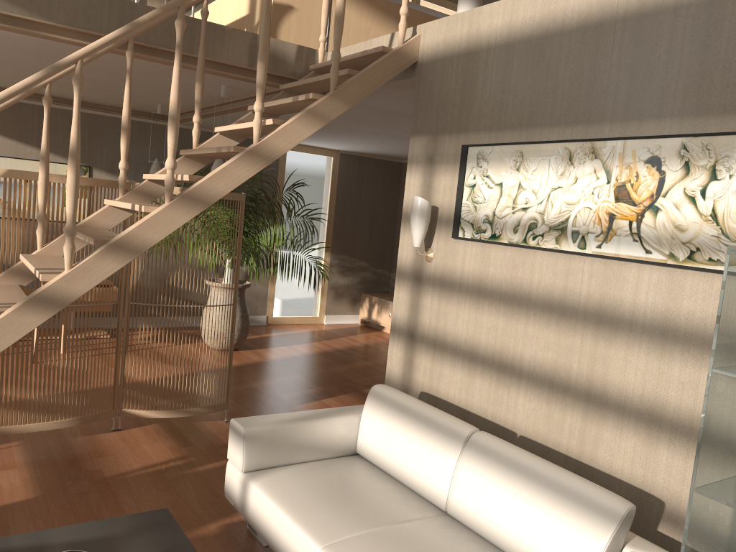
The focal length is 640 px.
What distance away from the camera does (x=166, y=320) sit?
7.66 m

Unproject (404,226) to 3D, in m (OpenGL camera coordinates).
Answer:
(0.21, 0.29, -3.75)

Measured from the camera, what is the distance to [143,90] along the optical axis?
18.5 feet

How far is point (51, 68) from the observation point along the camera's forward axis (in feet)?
8.76

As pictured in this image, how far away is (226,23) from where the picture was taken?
6161 mm

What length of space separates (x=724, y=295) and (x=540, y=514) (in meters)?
1.07

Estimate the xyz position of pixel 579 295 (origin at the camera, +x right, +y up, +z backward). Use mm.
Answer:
(904, -84, -2722)

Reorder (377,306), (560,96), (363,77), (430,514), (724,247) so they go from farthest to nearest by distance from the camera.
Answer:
1. (377,306)
2. (363,77)
3. (560,96)
4. (430,514)
5. (724,247)

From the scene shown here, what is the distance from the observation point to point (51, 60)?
15.3 feet

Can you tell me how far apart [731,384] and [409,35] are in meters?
2.77

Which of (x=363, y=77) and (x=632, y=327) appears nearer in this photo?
(x=632, y=327)

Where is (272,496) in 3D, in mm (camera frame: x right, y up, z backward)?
(-399, -922, -2669)

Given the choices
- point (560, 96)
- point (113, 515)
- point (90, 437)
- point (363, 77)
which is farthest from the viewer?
point (90, 437)

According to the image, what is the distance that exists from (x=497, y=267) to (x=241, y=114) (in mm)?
3740

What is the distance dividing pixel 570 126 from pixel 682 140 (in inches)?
21.2

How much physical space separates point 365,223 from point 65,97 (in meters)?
4.12

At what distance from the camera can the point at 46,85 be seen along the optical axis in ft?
11.4

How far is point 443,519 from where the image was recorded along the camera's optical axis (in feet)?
8.47

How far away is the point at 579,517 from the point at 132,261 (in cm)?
313

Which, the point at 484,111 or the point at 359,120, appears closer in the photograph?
the point at 484,111

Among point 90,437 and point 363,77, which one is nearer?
point 363,77

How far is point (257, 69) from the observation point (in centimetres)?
318

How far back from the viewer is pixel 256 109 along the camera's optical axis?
3196mm
